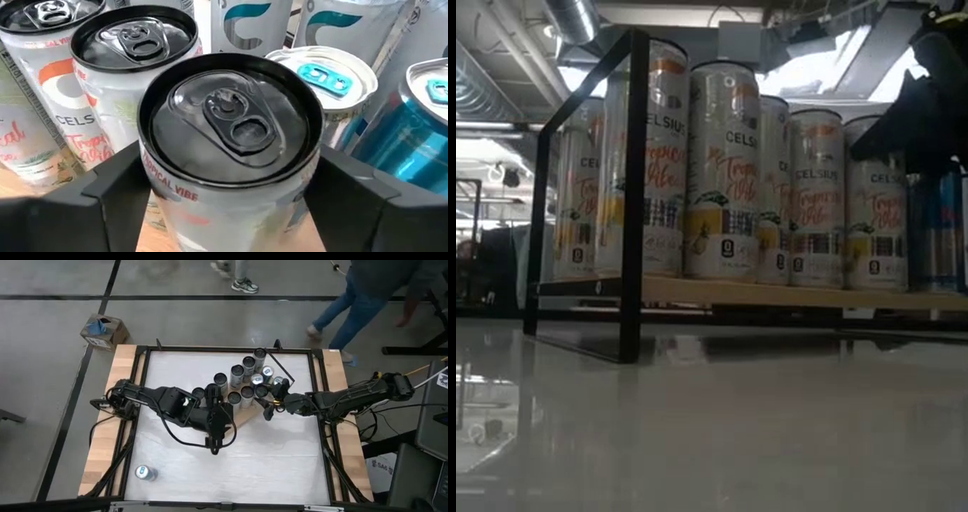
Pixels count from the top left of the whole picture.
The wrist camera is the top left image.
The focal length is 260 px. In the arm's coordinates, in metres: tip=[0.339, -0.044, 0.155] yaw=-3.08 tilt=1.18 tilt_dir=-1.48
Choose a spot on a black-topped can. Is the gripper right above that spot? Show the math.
Black-topped can: at (231, 137)
Going straight down, the gripper lands at: (225, 150)
Offset right in the picture ~ 0.001 m
Offset up in the picture ~ -0.019 m (measured parallel to the ground, though from here the point appears above the landing spot)
Picture right, in the arm's axes = (cos(yaw), sin(yaw)) = (cos(-3.08), sin(-3.08)) = (-0.998, -0.062)
Picture up, in the arm's axes = (-sin(yaw), cos(yaw)) = (0.062, -0.998)
Move = offset right * picture right + offset up * picture up = 0.001 * (-0.998, -0.062) + (-0.019) * (0.062, -0.998) = (-0.002, 0.019) m
Target = tip + move = (0.339, -0.044) + (-0.002, 0.019) = (0.337, -0.025) m
Distance to move = sqrt((-0.002)**2 + 0.019**2) = 0.019 m
Lined up (within 0.02 m)? 0.019 < 0.02, so yes
